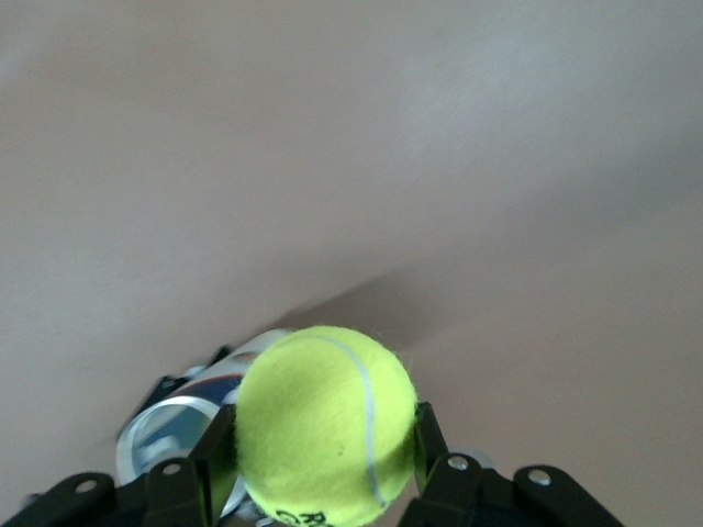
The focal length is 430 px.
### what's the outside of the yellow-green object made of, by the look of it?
fuzzy felt

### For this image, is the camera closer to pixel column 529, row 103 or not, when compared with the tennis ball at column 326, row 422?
No.

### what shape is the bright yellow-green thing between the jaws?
round, a sphere

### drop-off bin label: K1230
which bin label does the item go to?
K1230

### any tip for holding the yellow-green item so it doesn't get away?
grip both sides, it can roll

